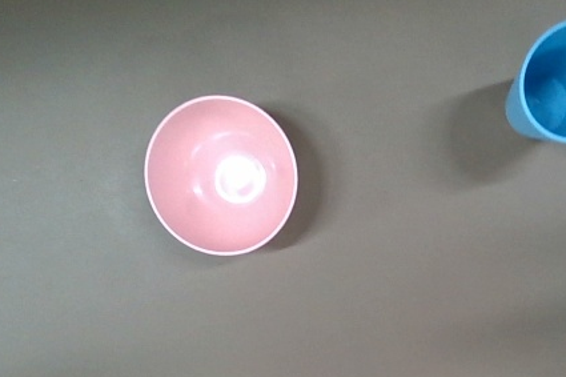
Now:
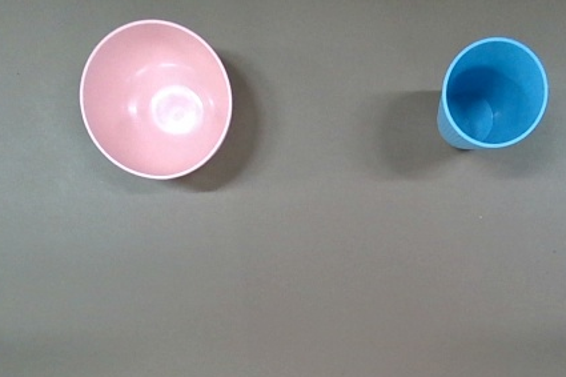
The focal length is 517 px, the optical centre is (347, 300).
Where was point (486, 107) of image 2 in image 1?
[557, 86]
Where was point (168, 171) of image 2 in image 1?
[247, 243]
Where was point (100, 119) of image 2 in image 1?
[170, 208]
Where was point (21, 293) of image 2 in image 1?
out of view
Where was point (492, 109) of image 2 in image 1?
[565, 88]
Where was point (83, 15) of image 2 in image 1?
[126, 107]
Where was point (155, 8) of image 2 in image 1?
[192, 80]
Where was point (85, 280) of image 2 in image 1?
[191, 360]
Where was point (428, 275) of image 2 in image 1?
[530, 277]
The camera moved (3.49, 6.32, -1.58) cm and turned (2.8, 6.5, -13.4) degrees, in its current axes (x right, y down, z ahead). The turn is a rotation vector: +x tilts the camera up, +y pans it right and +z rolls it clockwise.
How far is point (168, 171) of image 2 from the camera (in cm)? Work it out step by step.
In image 1: (247, 243)
Lens distortion: small
Without the rotation = (247, 243) rotated by (-2.8, -6.5, 13.4) degrees = (199, 238)
Parallax in y = 238 - 171 = 67 px
Pixels from centre = 238 - 300 = -62 px
Depth = (focal length × move down - pixels from centre × move ahead) / parallax = (517 × 6.32 - (-62) × (-1.58)) / 67 = (3267.44 - 97.96) / 67 = 3169.48 / 67 = 47.3 cm
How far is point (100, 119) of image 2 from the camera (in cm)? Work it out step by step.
In image 1: (170, 208)
Lens distortion: small
Without the rotation = (170, 208) rotated by (-2.8, -6.5, 13.4) degrees = (129, 184)
Parallax in y = 184 - 119 = 65 px
Pixels from centre = 184 - 300 = -116 px
Depth = (focal length × move down - pixels from centre × move ahead) / parallax = (517 × 6.32 - (-116) × (-1.58)) / 65 = (3267.44 - 183.28) / 65 = 3084.16 / 65 = 47.4 cm
